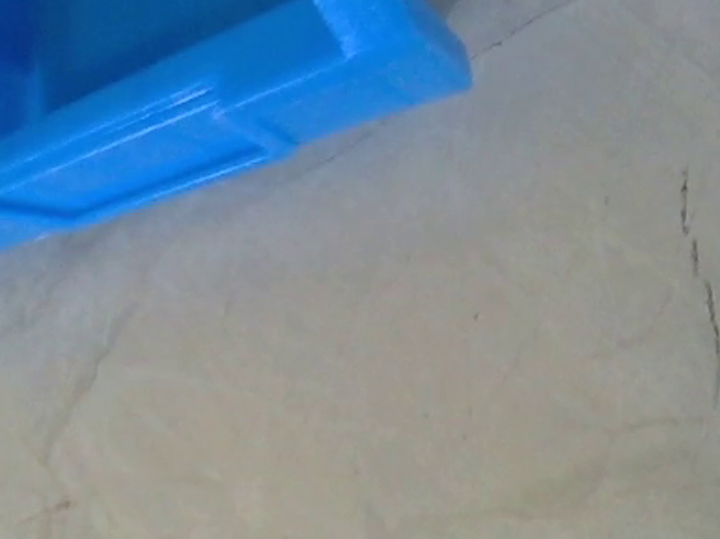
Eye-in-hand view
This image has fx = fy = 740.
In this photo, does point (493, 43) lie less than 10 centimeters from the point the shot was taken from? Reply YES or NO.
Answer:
NO.
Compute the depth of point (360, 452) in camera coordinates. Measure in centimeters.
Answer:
17.9 centimeters.
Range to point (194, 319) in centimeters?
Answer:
20.3 centimeters.
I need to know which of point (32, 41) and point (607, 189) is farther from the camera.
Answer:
Point (32, 41).
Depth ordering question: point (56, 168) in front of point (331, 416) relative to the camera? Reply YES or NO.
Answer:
YES.
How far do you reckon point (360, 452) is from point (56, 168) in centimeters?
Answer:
9.8 centimeters.
